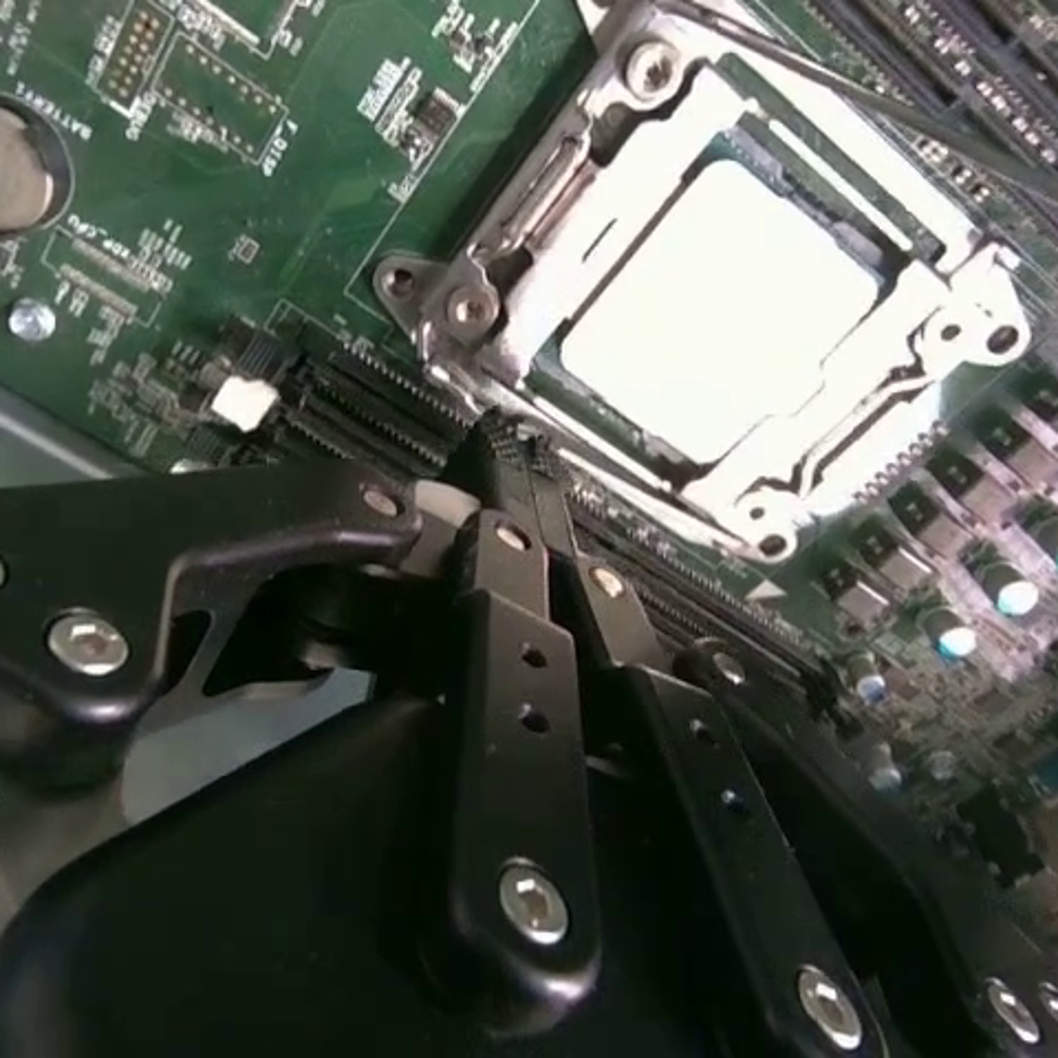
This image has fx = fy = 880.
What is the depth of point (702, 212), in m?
0.140
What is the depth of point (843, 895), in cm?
9.4
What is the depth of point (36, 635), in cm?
6.8
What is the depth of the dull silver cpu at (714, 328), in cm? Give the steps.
Physical size ≈ 4.3 cm
Endpoints: (639, 421), (807, 217)
Size in the image = √((807 − 639)² + (421 − 217)²) = 264 px
Depth = focal length × physical size ÷ size in the image = 880 × 4.3 ÷ 264 = 14.3 cm
